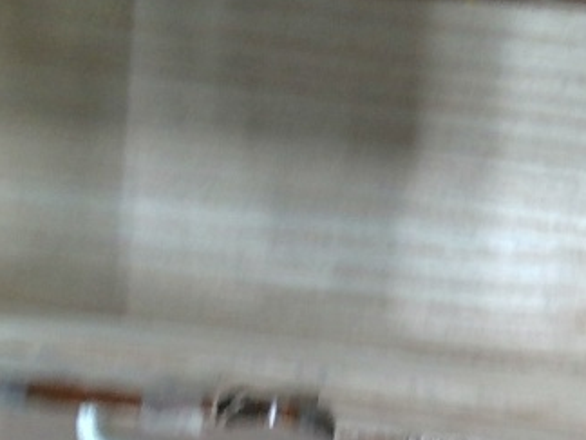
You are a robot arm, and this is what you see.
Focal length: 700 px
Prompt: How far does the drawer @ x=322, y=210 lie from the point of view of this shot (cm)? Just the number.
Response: 29.4

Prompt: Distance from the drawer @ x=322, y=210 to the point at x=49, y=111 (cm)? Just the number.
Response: 12.4

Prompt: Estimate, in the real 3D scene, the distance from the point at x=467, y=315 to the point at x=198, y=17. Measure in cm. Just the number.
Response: 16.6

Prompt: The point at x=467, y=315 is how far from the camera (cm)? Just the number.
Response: 28.2

